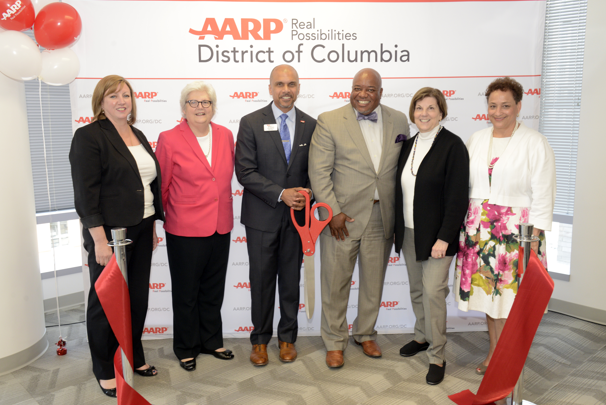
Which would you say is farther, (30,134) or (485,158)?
(30,134)

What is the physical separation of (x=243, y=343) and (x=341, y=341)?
30.7 inches

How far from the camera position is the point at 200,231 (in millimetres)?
2599

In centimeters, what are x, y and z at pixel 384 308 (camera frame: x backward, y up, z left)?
(-339, -83, -63)

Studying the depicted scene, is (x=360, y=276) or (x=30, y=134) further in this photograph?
(x=30, y=134)

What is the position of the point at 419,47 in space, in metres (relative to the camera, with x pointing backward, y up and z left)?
(-3.18, 1.13, -0.84)

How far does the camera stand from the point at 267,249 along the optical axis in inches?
107

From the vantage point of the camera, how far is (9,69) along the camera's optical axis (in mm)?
2537

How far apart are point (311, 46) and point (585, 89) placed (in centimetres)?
221

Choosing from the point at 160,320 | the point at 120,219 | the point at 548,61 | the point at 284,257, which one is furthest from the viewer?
the point at 548,61

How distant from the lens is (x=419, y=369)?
9.06ft

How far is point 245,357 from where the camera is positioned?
295 centimetres

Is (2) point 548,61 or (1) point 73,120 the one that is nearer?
(1) point 73,120

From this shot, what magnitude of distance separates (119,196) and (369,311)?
1731mm

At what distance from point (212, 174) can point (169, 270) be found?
2.82ft

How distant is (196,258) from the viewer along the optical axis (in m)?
2.64

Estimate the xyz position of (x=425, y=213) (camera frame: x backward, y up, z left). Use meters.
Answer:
(-2.52, -0.06, -0.71)

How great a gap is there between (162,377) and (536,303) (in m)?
2.15

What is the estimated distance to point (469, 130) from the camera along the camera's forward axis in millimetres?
3286

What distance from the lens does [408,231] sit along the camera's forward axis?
2733mm

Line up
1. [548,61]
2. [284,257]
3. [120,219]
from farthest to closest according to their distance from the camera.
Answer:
[548,61] > [284,257] > [120,219]

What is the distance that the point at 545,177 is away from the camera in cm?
235

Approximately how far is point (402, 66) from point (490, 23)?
694mm
